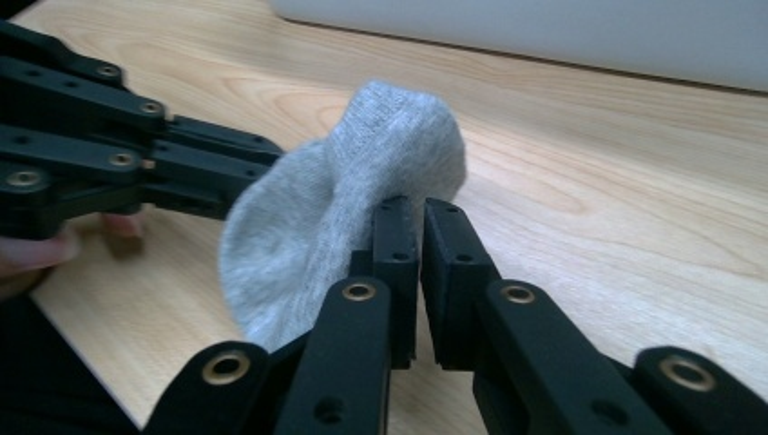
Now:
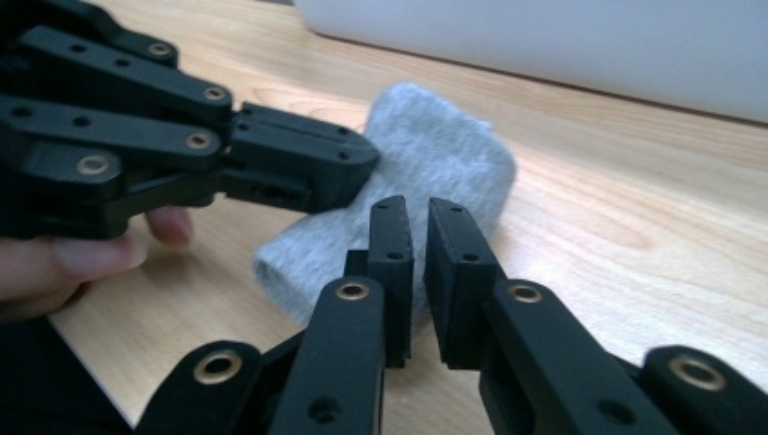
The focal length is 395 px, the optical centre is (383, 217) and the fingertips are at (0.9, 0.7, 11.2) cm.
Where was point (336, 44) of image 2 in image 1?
[303, 28]
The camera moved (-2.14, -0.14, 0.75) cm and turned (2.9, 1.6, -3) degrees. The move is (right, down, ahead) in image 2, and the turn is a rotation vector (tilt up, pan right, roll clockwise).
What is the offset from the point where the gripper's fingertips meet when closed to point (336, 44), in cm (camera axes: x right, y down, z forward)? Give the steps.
In image 1: (303, 28)
Lens distortion: small
Corrected for the turn = (303, 28) rotated by (-2.9, -1.6, 3) degrees = (303, 47)
Parallax in x = 303 - 336 = -33 px
Pixels from centre = 303 - 383 = -80 px
Depth = (focal length × move right - pixels from centre × move ahead) / parallax = (395 × (-2.14) - (-80) × 0.75) / (-33) = (-845.3 - (-60)) / (-33) = -785.3 / (-33) = 23.8 cm
Right of the camera = (x - centre x) × depth / focal length = (336 - 383) × 23.8 / 395 = -2.8 cm
Down from the camera = (y - centre y) × depth / focal length = (44 - 217) × 23.8 / 395 = -10.4 cm
Offset = (right, down, depth) - fingertips = (-2.8, -10.4, 23.8) - (0.9, 0.7, 11.2) = (-3.7, -11.1, 12.6) cm
Would the fingertips close on that exact spot? no
